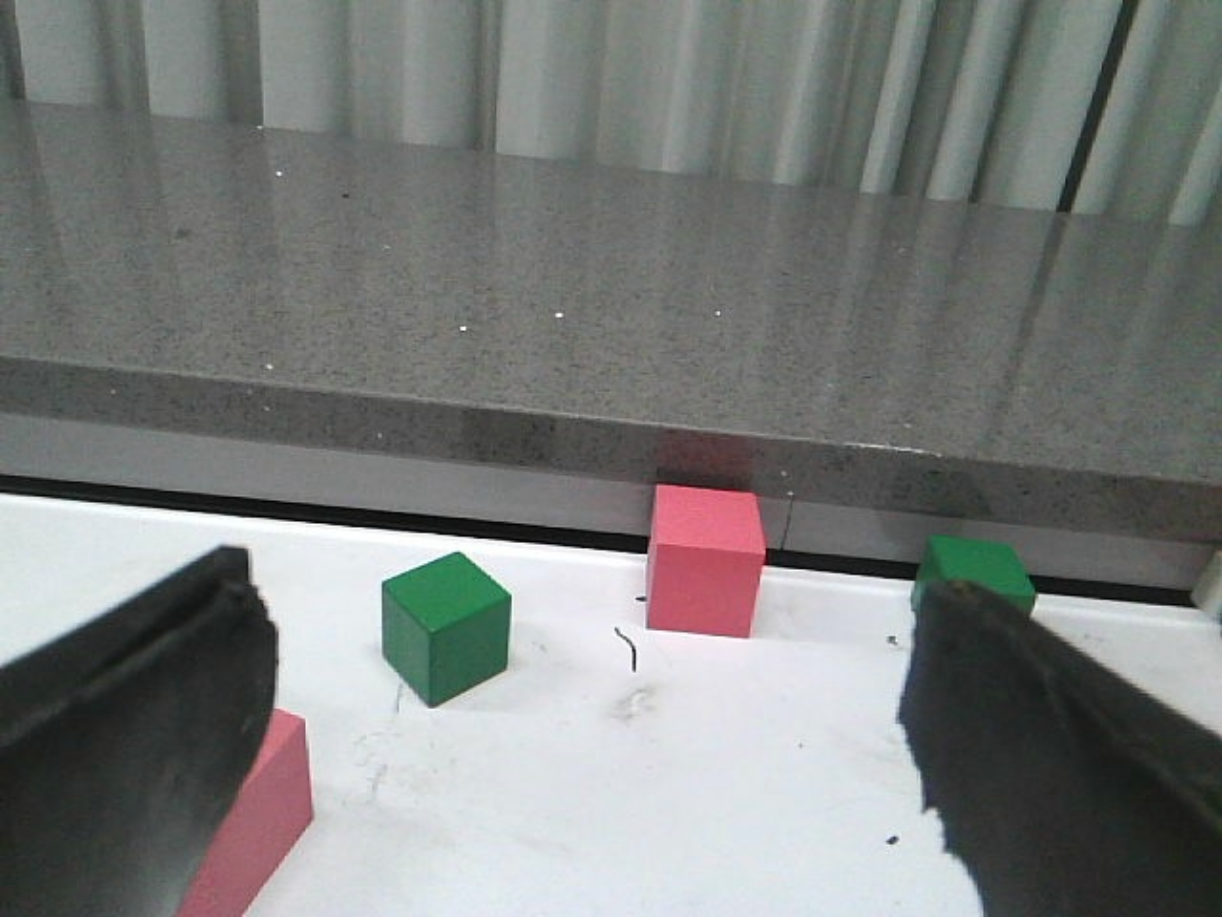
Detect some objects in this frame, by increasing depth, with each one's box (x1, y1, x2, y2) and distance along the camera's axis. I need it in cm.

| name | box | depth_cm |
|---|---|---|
| red cube | [178, 709, 313, 917] | 36.8 |
| green cube | [382, 552, 512, 707] | 44.8 |
| red cube | [647, 485, 766, 638] | 50.1 |
| green cube | [911, 535, 1037, 613] | 53.2 |

